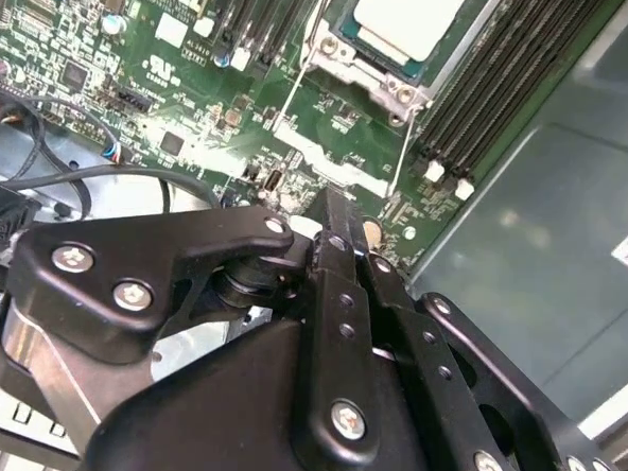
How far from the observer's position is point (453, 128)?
231mm

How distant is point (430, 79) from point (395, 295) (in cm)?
14.9

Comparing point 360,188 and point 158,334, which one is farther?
point 360,188

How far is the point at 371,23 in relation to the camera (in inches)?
8.02

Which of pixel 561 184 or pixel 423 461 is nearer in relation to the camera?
pixel 423 461

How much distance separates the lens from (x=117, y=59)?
0.703ft

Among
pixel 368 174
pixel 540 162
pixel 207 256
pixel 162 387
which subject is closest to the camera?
pixel 162 387

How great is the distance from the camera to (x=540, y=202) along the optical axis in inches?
7.82

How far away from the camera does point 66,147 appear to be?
0.802ft

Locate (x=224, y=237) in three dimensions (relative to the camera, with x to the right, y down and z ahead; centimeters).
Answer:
(-2.1, 0.0, 9.8)

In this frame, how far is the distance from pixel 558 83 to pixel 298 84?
0.140 metres

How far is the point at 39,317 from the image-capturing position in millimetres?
65

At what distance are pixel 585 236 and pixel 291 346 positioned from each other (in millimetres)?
142

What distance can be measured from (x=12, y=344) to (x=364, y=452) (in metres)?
0.061

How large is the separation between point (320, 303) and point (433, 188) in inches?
7.14

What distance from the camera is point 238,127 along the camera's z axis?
231 millimetres

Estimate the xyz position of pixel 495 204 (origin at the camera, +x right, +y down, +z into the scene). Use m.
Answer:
(0.099, -0.017, 0.230)

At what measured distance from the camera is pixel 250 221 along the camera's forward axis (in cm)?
11.1

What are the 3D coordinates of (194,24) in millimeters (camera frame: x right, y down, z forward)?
(-60, -106, 209)

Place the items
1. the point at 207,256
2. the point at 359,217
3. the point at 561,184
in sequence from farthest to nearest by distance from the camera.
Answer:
the point at 561,184
the point at 359,217
the point at 207,256

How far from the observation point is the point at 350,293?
0.097m

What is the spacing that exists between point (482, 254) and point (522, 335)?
5.8 centimetres

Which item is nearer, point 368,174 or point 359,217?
point 359,217
